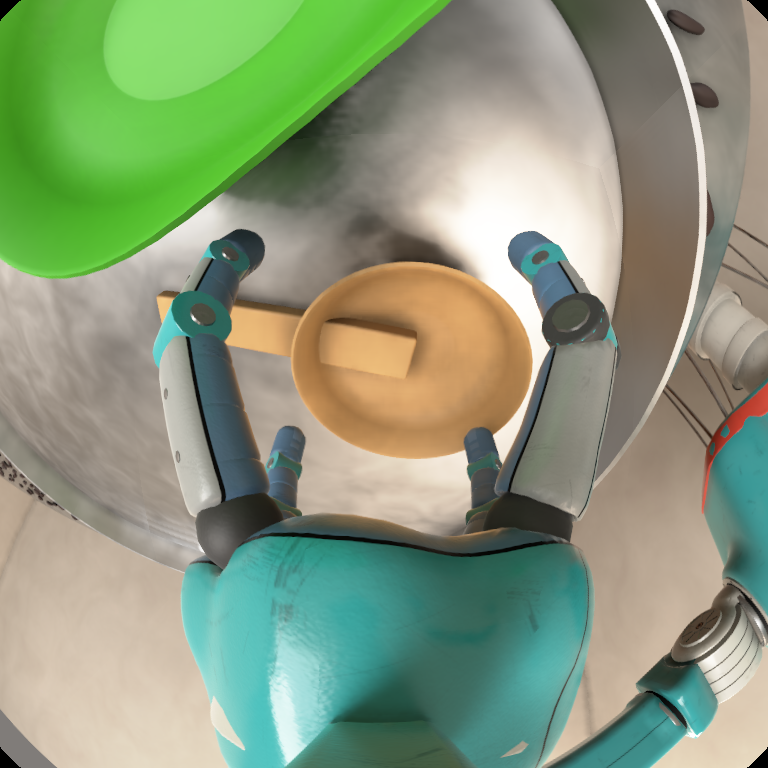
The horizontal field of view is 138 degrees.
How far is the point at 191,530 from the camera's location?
0.424m

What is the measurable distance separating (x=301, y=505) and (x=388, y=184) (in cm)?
31.0

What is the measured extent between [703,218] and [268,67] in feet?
0.634

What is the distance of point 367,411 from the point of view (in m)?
0.198

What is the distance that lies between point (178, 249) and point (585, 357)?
0.646ft

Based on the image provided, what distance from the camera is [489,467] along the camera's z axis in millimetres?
134

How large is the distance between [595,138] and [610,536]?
5.467ft

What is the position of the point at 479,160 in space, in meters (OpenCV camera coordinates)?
(0.044, -0.104, 0.118)

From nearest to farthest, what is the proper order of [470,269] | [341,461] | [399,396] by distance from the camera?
[470,269] < [399,396] < [341,461]

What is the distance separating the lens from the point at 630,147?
0.091 meters

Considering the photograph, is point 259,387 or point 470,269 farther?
point 259,387

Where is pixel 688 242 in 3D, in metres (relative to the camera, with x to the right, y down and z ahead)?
(0.138, -0.064, 0.087)

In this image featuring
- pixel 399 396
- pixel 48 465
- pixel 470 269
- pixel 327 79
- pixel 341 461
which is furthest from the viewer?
pixel 48 465

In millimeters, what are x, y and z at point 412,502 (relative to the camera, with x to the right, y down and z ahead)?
(29, 120, 307)

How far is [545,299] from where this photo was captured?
67mm

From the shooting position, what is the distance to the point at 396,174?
0.411 feet

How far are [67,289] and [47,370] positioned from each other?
145 millimetres

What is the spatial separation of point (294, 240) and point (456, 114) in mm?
101

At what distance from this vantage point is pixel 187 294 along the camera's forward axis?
0.057 meters

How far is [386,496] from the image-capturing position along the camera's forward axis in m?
0.300

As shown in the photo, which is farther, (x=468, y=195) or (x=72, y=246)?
(x=468, y=195)

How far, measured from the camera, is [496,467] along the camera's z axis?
134 millimetres

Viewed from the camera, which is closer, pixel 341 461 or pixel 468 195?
pixel 468 195
